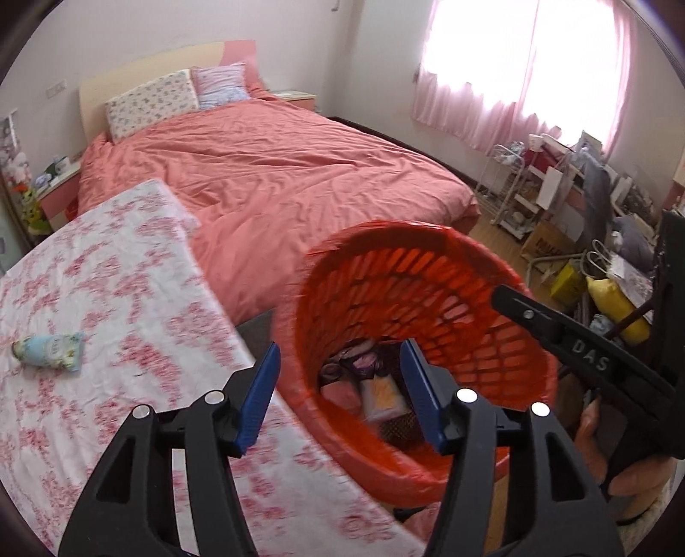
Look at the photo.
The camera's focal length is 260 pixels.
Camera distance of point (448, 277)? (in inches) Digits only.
12.8
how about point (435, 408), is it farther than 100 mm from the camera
no
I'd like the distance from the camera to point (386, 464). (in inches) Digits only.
5.5
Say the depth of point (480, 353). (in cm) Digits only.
31.4
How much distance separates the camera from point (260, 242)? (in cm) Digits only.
58.7
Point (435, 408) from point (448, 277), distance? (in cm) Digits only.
27.9
